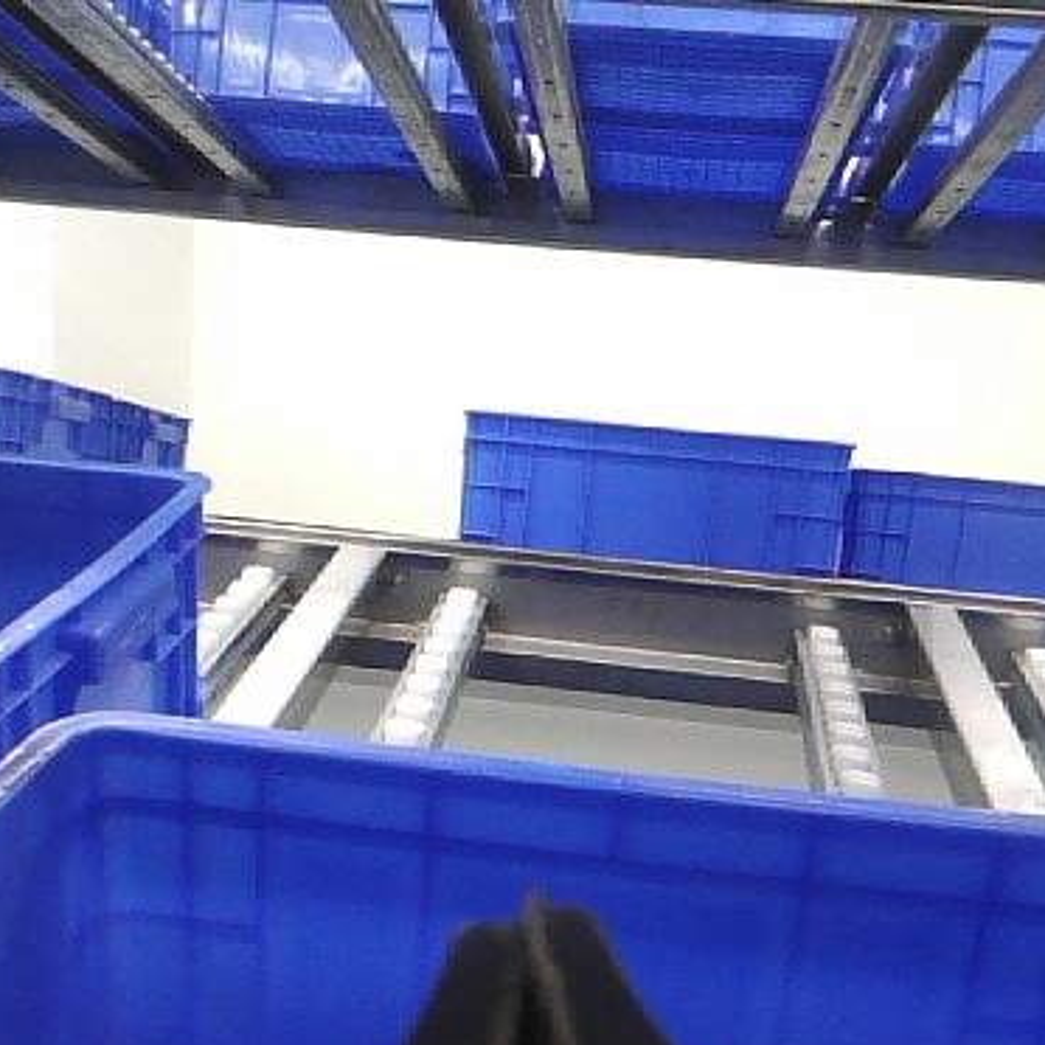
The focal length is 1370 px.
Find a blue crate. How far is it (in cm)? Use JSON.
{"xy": [754, 504], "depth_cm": 145.4}
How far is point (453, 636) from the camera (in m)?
1.06
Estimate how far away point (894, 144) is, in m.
1.57
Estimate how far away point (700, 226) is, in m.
1.97
